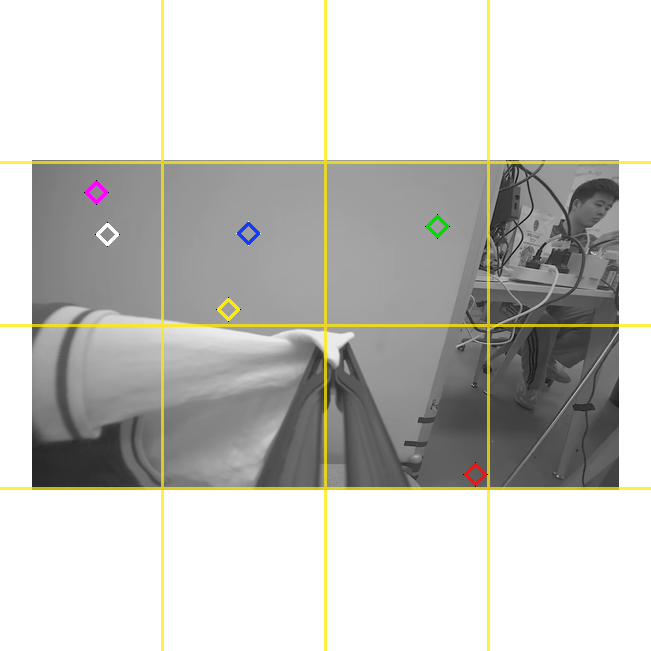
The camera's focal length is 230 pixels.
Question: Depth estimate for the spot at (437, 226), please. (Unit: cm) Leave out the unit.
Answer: 46.0

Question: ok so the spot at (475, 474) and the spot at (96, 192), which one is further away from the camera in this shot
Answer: spot at (475, 474)

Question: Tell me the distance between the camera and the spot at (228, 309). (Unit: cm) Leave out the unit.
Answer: 54.2

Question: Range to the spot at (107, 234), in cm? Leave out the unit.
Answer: 48.8

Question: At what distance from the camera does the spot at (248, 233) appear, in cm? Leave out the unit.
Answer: 48.0

